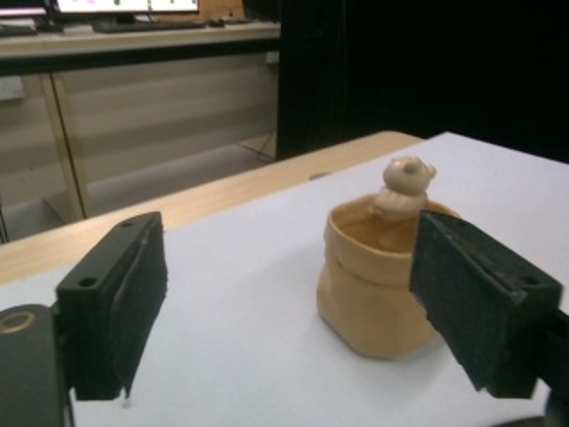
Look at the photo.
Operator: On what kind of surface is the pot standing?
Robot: A table with a white covering
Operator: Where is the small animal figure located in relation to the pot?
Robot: The small animal figure is on the rim of the pot.
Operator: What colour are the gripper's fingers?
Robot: Black or dark grey
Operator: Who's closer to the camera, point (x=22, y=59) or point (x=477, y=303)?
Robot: point (x=477, y=303)
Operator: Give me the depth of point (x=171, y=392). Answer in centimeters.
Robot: 20.4
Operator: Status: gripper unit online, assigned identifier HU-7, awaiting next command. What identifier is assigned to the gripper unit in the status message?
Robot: The assigned identifier is HU-7.
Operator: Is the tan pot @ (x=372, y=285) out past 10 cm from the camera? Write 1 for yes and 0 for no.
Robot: 1
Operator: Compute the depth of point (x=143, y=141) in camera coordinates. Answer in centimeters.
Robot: 141.7
